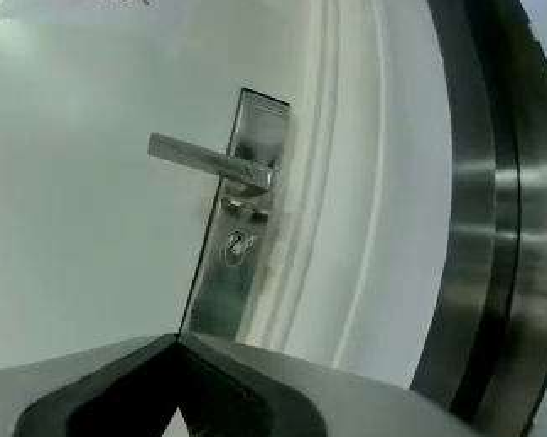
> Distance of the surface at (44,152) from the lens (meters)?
The z-distance from the camera to the surface at (44,152) is 0.212 metres.
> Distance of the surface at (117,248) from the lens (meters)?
The z-distance from the camera to the surface at (117,248) is 0.250 metres.
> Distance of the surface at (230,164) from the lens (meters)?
The z-distance from the camera to the surface at (230,164) is 0.243 metres.
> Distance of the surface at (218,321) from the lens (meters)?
The z-distance from the camera to the surface at (218,321) is 0.289 metres.
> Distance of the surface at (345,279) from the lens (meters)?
The z-distance from the camera to the surface at (345,279) is 0.312 metres.
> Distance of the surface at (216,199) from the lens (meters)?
The z-distance from the camera to the surface at (216,199) is 0.301 metres.
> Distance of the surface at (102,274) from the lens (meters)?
The distance between the lens and the surface at (102,274) is 0.241 metres.
